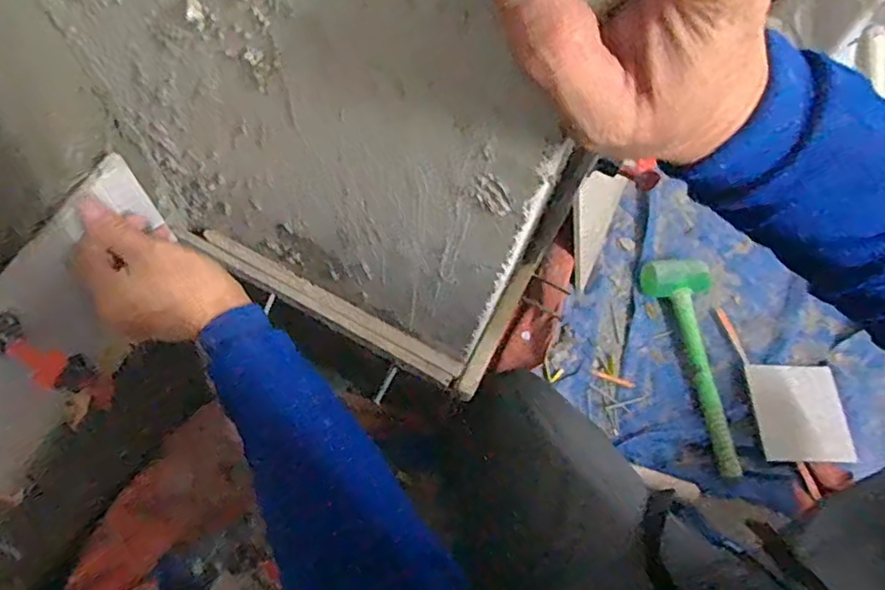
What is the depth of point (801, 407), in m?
0.885
